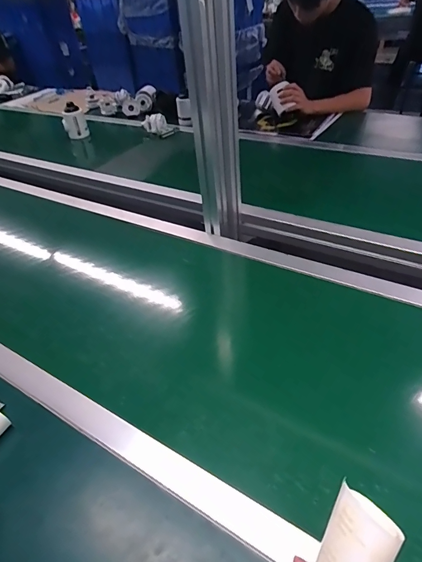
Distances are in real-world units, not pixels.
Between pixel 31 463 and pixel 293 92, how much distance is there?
1.335 m

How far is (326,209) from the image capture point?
1588 mm

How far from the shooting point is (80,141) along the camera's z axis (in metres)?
1.473

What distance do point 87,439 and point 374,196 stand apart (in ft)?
4.782

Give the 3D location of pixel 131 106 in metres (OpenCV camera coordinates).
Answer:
(-0.349, -0.766, 1.585)

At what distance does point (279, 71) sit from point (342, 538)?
147.1cm

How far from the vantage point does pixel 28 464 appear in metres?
0.471

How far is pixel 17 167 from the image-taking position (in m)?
1.208

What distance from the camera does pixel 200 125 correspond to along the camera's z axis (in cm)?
66.7

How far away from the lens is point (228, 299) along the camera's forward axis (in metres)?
0.976

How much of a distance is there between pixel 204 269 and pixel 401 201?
1051 mm

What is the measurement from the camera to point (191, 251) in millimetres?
864

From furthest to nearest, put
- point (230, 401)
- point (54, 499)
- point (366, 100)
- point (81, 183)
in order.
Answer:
point (366, 100) > point (81, 183) > point (230, 401) > point (54, 499)

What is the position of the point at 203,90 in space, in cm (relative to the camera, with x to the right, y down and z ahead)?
(-1.4, -33.1, 62.9)

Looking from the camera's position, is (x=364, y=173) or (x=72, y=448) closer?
(x=72, y=448)

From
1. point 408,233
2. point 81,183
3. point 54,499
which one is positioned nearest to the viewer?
point 54,499

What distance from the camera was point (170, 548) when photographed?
1.256ft

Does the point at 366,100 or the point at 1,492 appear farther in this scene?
the point at 366,100

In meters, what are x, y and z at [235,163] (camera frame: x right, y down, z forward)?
(0.054, -0.259, 0.795)

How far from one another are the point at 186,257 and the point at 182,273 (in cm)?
6.1

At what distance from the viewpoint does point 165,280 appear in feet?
3.156

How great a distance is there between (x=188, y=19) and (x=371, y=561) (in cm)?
70.1
